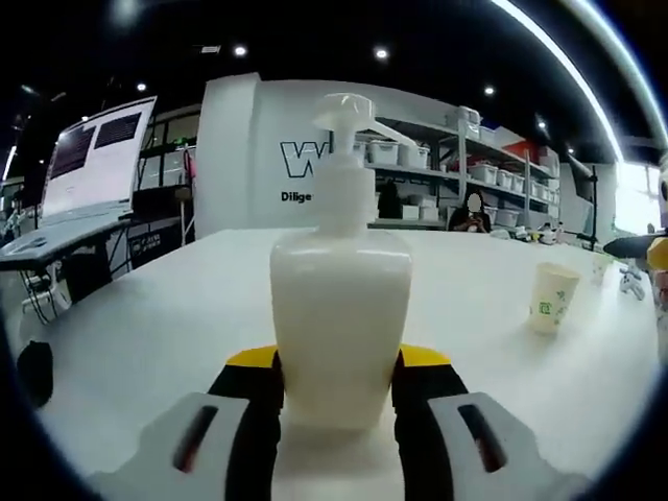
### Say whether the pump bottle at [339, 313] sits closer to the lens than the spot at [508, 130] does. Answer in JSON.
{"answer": true}

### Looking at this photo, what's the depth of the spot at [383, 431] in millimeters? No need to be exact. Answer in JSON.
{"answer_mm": 113}

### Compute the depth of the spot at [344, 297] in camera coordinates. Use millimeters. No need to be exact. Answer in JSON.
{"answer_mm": 79}

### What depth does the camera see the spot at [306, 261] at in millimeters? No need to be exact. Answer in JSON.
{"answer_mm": 78}

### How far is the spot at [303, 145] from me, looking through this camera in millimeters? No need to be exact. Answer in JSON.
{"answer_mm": 2687}

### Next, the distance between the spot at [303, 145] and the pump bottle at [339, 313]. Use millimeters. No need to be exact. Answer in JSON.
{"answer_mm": 3017}

